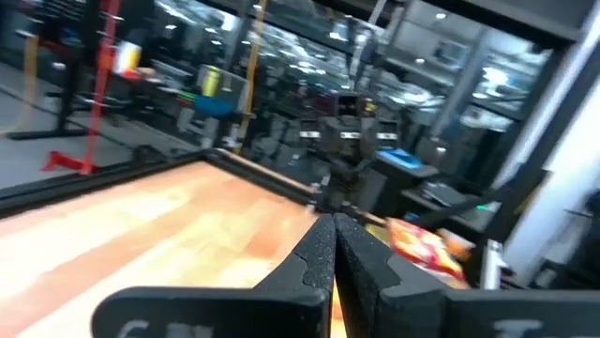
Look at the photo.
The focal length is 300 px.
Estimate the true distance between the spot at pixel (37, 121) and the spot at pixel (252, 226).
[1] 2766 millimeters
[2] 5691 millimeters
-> [1] 2766 millimeters
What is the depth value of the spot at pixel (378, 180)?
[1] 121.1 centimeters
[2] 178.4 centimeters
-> [1] 121.1 centimeters
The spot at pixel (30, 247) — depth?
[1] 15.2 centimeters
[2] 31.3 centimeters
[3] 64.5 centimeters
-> [2] 31.3 centimeters
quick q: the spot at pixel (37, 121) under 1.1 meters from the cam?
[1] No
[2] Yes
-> [1] No
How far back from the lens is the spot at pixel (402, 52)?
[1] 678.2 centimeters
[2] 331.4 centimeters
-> [2] 331.4 centimeters
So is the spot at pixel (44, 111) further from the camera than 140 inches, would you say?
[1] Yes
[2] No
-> [2] No
